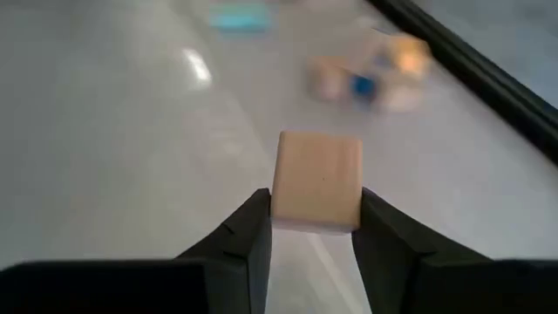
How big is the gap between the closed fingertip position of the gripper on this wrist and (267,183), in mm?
134

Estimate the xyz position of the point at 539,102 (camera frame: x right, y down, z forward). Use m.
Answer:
(0.258, -0.052, 0.276)

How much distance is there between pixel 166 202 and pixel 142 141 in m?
0.07

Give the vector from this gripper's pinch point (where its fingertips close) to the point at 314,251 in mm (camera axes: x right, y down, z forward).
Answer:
(17, 54, 104)

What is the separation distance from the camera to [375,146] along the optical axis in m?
0.26

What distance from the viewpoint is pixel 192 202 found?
231mm

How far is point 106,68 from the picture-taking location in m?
0.31

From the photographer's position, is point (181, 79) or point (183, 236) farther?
point (181, 79)

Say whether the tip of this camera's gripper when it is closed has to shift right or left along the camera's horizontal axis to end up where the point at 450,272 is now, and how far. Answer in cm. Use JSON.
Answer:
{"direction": "right", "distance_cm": 2.1}

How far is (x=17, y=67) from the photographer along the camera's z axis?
30.7 cm

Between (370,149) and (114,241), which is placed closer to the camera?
(114,241)

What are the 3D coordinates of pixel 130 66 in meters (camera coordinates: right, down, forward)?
(-0.164, -0.098, 0.311)

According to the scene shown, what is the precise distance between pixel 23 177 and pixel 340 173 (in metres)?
0.28

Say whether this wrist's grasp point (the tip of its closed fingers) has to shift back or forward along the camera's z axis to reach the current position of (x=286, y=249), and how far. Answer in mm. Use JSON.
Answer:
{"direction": "forward", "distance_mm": 104}

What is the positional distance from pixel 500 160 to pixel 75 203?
0.37 m

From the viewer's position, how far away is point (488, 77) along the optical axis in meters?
0.29

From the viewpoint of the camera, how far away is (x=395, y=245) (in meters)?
0.07

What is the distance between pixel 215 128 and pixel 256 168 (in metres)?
0.06

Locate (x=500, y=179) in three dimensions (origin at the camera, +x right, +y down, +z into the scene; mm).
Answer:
(196, 21, 247)

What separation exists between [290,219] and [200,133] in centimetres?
19.6

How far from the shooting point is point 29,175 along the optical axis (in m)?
0.24

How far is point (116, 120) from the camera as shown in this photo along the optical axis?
27.2 cm

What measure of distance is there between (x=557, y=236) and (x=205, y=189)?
28.4 centimetres

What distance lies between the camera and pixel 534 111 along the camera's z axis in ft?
0.89

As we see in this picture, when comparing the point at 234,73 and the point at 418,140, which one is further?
the point at 234,73
